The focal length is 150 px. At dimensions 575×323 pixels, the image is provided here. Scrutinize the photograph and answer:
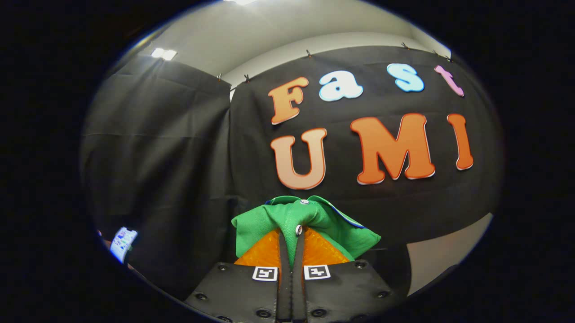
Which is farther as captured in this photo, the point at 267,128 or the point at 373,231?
the point at 267,128

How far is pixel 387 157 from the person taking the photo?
0.53 meters

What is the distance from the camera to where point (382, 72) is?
0.54 meters

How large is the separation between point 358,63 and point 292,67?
1.534 feet

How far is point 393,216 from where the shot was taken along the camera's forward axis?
48.0 cm

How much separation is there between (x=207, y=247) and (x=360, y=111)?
1.16 m

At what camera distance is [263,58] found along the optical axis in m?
1.55

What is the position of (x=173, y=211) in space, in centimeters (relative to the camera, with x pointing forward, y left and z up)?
(46.9, 55.9, -26.1)

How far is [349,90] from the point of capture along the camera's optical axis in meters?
0.63

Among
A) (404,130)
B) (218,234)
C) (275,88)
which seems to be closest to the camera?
(404,130)

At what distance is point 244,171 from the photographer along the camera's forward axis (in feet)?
2.81

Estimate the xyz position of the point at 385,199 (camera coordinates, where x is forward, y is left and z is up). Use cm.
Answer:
(51.2, -40.8, -18.1)

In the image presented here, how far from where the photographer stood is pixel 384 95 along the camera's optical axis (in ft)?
1.79

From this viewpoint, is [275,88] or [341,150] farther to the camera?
[275,88]

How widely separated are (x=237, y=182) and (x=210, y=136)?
1.224 feet

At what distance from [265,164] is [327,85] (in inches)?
25.49

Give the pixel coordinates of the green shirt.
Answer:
[310, 222]

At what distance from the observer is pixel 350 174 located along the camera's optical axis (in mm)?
602
